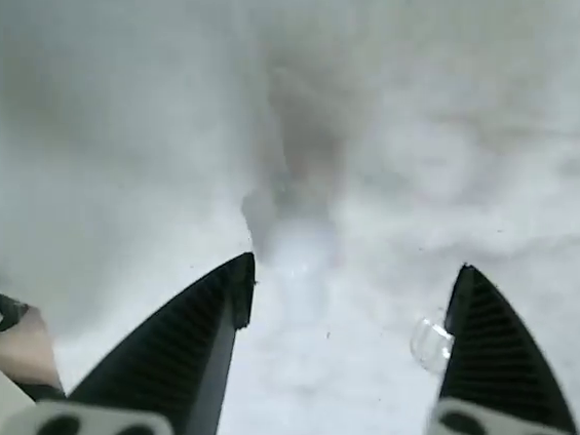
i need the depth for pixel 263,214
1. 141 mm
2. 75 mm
1. 141 mm
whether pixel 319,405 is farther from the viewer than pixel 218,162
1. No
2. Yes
2. Yes
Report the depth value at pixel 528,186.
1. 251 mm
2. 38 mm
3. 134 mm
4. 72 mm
3. 134 mm
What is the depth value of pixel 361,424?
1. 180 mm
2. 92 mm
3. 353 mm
1. 180 mm
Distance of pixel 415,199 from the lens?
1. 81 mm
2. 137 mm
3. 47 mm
2. 137 mm
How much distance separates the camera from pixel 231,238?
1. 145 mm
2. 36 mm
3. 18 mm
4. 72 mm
1. 145 mm
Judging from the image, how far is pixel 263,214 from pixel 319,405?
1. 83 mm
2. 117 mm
1. 83 mm
